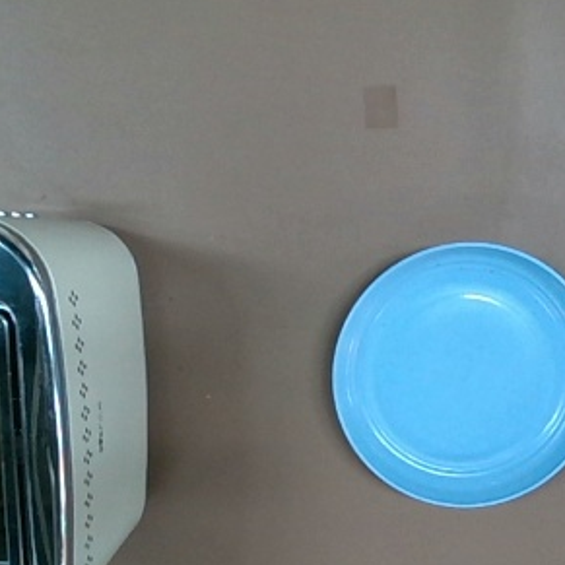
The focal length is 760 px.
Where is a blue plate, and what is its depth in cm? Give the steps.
Pixel: (466, 369)
Endpoints: (467, 243), (467, 505)
Size in the image = 505 - 243 = 262 px
True size ≈ 19.8 cm
Distance = focal length · true size / size in the image = 760 · 19.8 / 262 = 57.4 cm
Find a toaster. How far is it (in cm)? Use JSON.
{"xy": [6, 311], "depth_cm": 38.7}
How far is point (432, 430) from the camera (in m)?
0.58
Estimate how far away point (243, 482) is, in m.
0.59
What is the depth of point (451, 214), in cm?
55.6
